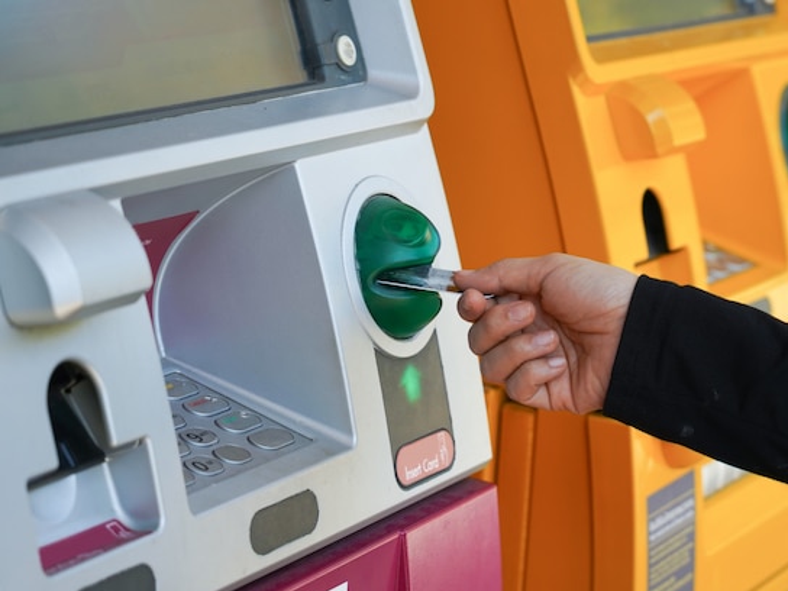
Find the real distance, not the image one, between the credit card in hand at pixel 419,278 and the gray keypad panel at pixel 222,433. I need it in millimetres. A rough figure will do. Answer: 163 mm
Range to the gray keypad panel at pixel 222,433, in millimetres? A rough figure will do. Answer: 1191 mm
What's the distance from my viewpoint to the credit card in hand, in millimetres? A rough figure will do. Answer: 1189 mm
